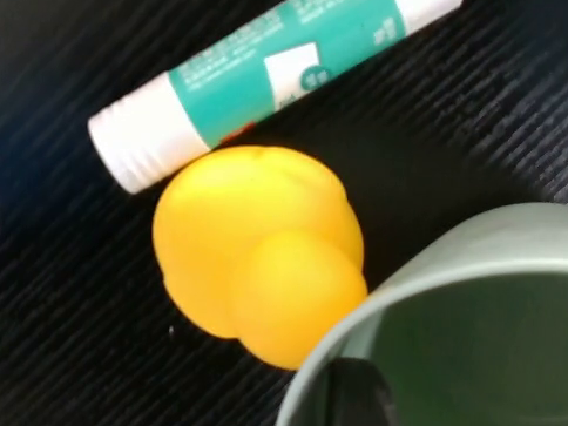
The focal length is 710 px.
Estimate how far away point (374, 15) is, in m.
0.150
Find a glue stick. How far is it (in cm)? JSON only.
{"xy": [277, 60], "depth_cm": 15.3}
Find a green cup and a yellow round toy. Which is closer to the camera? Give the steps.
Green cup: at (465, 331), depth ≈ 17.7 cm
Yellow round toy: at (259, 252), depth ≈ 14.8 cm
Comparison: 14.8 < 17.7
Answer: yellow round toy
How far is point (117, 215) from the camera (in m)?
0.183
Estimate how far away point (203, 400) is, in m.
0.190
